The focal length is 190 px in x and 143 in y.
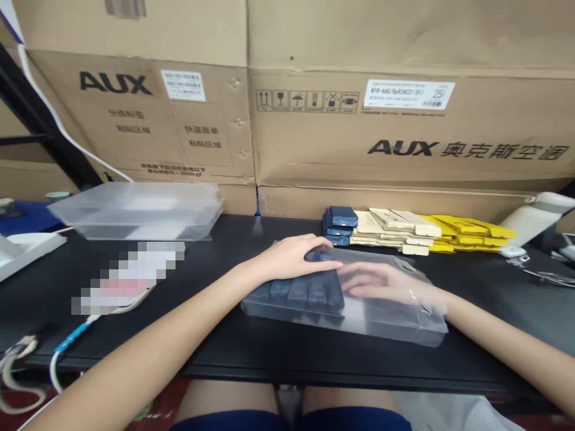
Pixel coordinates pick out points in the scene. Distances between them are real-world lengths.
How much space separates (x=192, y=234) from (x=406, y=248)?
18.16 inches

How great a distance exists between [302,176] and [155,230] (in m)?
0.362

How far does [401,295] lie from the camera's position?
24.0 cm

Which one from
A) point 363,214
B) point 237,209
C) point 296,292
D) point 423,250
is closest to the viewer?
point 296,292

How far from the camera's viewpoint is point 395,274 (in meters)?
0.268

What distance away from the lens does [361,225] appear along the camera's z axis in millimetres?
412

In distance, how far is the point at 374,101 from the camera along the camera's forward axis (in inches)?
12.66

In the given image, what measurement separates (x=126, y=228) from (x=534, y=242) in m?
0.996

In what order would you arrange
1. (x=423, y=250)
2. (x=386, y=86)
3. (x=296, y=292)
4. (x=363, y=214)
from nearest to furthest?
(x=296, y=292), (x=386, y=86), (x=423, y=250), (x=363, y=214)

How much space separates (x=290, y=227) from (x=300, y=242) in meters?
0.237

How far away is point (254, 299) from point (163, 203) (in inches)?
14.26

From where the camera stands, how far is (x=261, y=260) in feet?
0.855

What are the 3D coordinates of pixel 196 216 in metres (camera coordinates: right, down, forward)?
(-0.199, 0.002, 0.431)

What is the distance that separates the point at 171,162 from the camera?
449mm

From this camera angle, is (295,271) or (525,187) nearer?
(295,271)

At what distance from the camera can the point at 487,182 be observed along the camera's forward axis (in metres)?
0.398

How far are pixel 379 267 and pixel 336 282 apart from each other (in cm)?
7.9

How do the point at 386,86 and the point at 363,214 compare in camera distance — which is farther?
the point at 363,214

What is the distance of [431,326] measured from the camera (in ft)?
0.676

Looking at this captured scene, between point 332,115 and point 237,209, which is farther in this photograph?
point 237,209

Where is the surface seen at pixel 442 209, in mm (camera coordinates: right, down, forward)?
(403, -21, 465)

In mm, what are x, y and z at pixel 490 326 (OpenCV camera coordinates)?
(240, 173, 206)

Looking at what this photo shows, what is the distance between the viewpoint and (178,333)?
19.6cm
